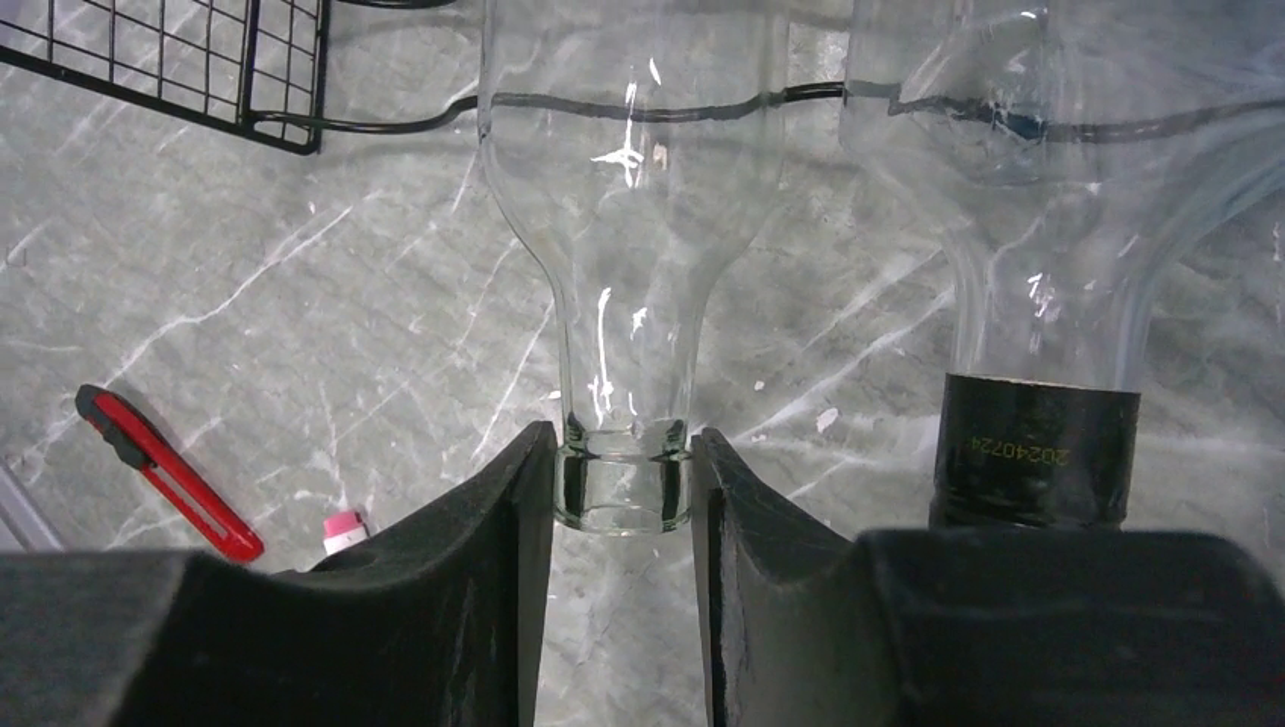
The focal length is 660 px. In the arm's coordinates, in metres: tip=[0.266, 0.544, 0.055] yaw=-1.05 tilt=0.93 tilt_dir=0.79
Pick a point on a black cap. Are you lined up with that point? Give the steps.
Black cap: at (1038, 455)
Where the gripper would land, going straight down: (628, 442)
Gap right in the picture ≈ 0.080 m
Gap up in the picture ≈ 0.003 m
Picture right, in the arm's axes = (cos(yaw), sin(yaw)) = (cos(-1.05), sin(-1.05)) = (0.498, -0.867)
Picture up, in the arm's axes = (-sin(yaw), cos(yaw)) = (0.867, 0.498)
Move = gap right * picture right + gap up * picture up = 0.080 * (0.498, -0.867) + 0.003 * (0.867, 0.498) = (0.042, -0.068) m
New position = tip + move = (0.266, 0.544) + (0.042, -0.068) = (0.308, 0.476) m
Distance to move = sqrt(0.042^2 + (-0.068)^2) = 0.080 m
Lined up (within 0.02 m)? 0.080 >= 0.02, so no
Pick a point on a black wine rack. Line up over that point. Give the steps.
Black wine rack: at (167, 61)
Where the gripper would land, going straight down: (628, 442)
Gap right in the picture ≈ -0.209 m
Gap up in the picture ≈ 0.136 m
Picture right, in the arm's axes = (cos(yaw), sin(yaw)) = (cos(-1.05), sin(-1.05)) = (0.498, -0.867)
Picture up, in the arm's axes = (-sin(yaw), cos(yaw)) = (0.867, 0.498)
Move = gap right * picture right + gap up * picture up = -0.209 * (0.498, -0.867) + 0.136 * (0.867, 0.498) = (0.014, 0.249) m
New position = tip + move = (0.266, 0.544) + (0.014, 0.249) = (0.280, 0.793) m
Distance to move = sqrt(0.014^2 + 0.249^2) = 0.249 m
Lined up to begin with (within 0.02 m)? 0.249 >= 0.02, so no
